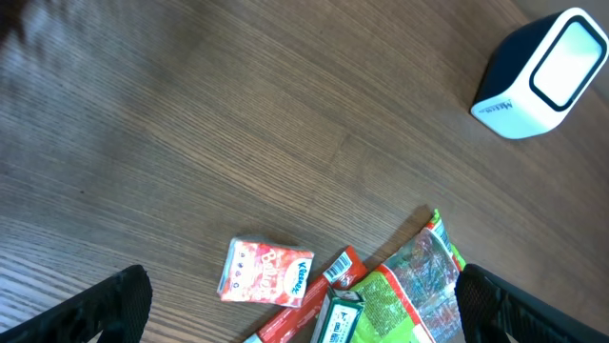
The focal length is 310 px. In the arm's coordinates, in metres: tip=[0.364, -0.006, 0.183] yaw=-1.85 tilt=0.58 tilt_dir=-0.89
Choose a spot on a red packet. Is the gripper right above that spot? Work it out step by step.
Red packet: at (265, 274)
Going straight down, the gripper lands at: (225, 211)
Error right in the image: about 0.029 m
Error up in the image: about -0.051 m
Image right, in the arm's axes = (cos(yaw), sin(yaw)) = (cos(-1.85), sin(-1.85)) = (-0.276, -0.961)
Image up, in the arm's axes = (-sin(yaw), cos(yaw)) = (0.961, -0.276)
Move = error right * image right + error up * image up = 0.029 * (-0.276, -0.961) + (-0.051) * (0.961, -0.276) = (-0.057, -0.014) m
Goal = tip + move = (0.364, -0.006) + (-0.057, -0.014) = (0.307, -0.020) m
Length of the move = sqrt((-0.057)^2 + (-0.014)^2) = 0.059 m
Lined up (within 0.02 m)? 0.059 >= 0.02, so no
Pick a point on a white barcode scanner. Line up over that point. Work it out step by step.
White barcode scanner: at (548, 58)
Going straight down, the gripper lands at: (225, 211)
Error right in the image: about 0.321 m
Error up in the image: about 0.159 m
Image right, in the arm's axes = (cos(yaw), sin(yaw)) = (cos(-1.85), sin(-1.85)) = (-0.276, -0.961)
Image up, in the arm's axes = (-sin(yaw), cos(yaw)) = (0.961, -0.276)
Move = error right * image right + error up * image up = 0.321 * (-0.276, -0.961) + 0.159 * (0.961, -0.276) = (0.064, -0.352) m
Goal = tip + move = (0.364, -0.006) + (0.064, -0.352) = (0.428, -0.358) m
Length of the move = sqrt(0.064^2 + (-0.352)^2) = 0.358 m
Lined up before the move (within 0.02 m)? 0.358 >= 0.02, so no
